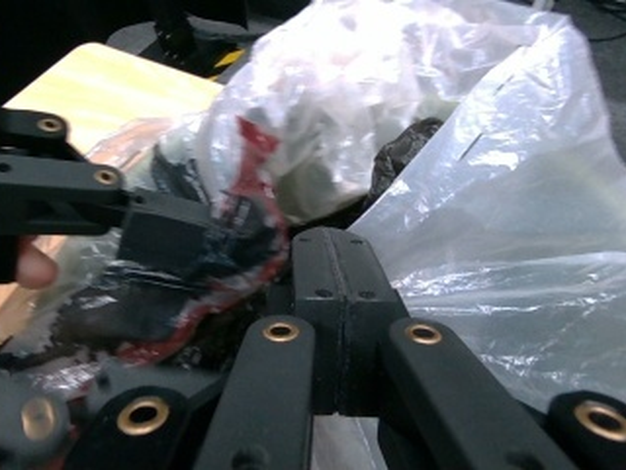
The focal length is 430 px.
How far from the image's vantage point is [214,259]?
113 mm

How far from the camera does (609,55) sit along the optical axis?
1445mm

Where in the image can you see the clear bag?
(501, 226)

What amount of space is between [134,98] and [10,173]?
469 millimetres

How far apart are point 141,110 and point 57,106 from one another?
0.364 feet

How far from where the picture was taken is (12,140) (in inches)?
3.62

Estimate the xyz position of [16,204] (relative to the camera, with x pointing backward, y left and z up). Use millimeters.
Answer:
(-83, 60, 6)

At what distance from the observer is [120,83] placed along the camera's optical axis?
0.51 meters

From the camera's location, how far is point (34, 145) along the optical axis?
97mm

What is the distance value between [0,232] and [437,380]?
9.1 cm

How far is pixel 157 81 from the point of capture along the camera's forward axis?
511 mm

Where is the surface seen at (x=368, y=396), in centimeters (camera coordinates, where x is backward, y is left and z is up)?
(-7.7, -1.0, -2.9)

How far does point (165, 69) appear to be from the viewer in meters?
0.52

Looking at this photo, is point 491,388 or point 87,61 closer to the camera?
point 491,388

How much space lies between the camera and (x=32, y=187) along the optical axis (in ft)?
0.27

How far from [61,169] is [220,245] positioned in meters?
0.04
